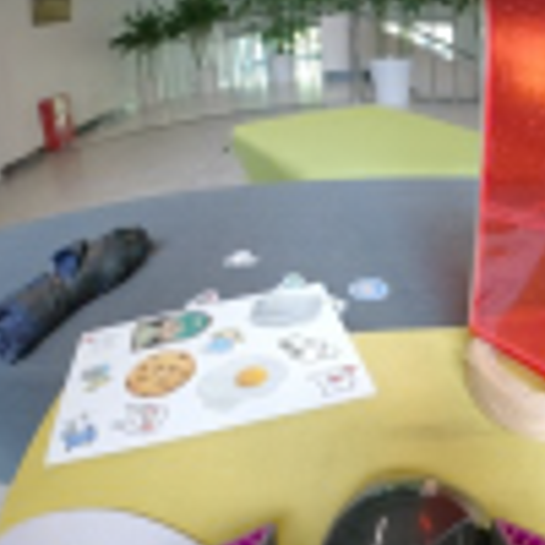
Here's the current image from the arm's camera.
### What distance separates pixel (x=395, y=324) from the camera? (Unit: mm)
399mm

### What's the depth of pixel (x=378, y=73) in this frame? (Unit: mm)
3443mm

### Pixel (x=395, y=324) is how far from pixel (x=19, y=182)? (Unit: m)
4.250m

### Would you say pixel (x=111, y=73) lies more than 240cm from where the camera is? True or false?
True

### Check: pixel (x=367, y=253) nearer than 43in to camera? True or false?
True

